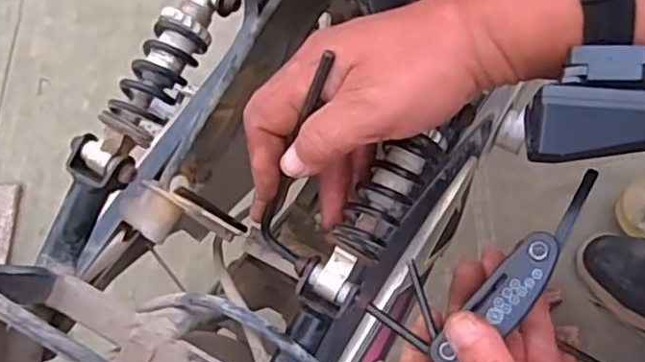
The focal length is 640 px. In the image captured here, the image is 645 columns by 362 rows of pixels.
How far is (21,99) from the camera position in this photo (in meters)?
1.005

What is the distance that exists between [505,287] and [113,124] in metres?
0.251

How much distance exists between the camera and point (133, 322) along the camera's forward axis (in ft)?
1.257

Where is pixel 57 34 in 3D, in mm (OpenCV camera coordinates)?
(-411, -224, 1058)

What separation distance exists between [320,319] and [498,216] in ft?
1.678

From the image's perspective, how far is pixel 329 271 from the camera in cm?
35.6

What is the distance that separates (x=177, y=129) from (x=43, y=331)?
20.3 centimetres

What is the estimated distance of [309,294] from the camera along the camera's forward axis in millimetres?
359

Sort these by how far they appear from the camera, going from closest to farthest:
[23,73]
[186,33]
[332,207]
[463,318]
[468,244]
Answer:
1. [463,318]
2. [332,207]
3. [186,33]
4. [468,244]
5. [23,73]

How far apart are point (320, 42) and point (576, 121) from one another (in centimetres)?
12.3

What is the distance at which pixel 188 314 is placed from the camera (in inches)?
15.76

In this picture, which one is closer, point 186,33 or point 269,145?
point 269,145

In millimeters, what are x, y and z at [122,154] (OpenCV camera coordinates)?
(-122, -15, 405)

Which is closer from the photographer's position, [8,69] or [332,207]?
[332,207]

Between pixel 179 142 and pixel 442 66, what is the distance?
229 millimetres

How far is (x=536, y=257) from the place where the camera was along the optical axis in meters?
0.311

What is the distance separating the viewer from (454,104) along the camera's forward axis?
0.304m

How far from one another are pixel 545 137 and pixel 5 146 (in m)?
0.885

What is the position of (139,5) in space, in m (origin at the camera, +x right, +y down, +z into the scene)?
(-0.287, -0.275, 1.077)

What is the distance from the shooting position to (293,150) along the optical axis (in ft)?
1.058

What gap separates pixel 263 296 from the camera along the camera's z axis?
0.544 metres

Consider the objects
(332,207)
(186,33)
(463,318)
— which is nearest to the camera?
(463,318)

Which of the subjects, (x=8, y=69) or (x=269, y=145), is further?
(x=8, y=69)
